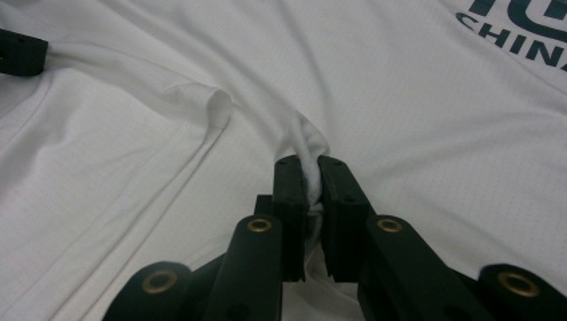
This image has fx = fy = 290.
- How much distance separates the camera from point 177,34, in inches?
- 7.1 in
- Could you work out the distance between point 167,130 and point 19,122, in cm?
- 8.3 cm
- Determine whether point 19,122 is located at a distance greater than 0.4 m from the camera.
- no
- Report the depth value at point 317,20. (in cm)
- 18.1 cm
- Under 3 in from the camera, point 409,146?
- no
